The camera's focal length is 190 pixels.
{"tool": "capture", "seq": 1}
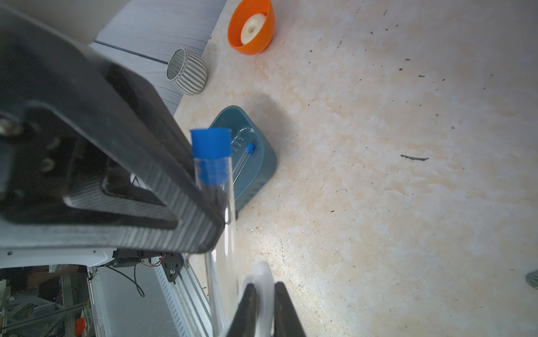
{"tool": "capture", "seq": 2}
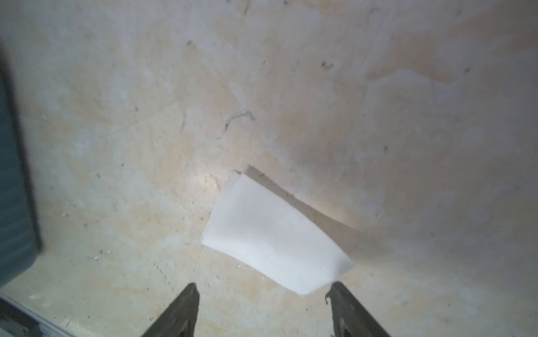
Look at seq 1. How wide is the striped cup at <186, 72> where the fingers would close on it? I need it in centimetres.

10.9 centimeters

